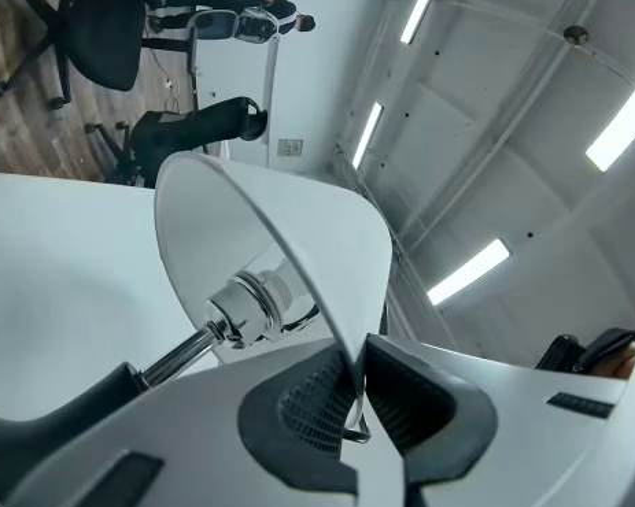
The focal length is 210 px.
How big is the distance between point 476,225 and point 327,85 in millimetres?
3530

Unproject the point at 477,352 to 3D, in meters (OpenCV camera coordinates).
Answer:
(2.351, 1.599, 2.449)

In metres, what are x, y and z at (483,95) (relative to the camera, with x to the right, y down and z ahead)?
(1.875, -1.861, 1.530)

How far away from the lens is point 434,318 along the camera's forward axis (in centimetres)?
282.5

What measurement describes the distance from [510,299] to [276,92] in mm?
4870

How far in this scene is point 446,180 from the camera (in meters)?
2.196

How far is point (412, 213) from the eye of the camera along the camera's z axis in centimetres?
289.0

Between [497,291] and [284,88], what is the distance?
4.661 m

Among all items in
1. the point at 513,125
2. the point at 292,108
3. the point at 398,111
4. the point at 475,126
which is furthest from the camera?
the point at 292,108

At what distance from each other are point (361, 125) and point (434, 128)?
1.608 m

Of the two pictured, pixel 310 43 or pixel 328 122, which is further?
pixel 328 122

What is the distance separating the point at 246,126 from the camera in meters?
0.989

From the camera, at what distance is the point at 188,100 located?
2.618 meters

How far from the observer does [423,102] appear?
2.336 m

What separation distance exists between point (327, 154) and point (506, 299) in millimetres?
4434

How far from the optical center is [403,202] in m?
3.237

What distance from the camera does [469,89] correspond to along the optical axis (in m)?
1.653

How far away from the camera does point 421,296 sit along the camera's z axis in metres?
2.962

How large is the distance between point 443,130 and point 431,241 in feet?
5.514

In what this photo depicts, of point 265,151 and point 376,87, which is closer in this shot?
point 376,87

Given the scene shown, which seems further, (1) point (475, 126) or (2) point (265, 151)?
(2) point (265, 151)

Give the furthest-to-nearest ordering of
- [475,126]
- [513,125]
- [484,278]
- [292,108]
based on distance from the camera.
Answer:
1. [292,108]
2. [484,278]
3. [475,126]
4. [513,125]

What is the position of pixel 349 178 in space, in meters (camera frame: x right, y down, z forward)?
(0.623, -1.546, 4.077)
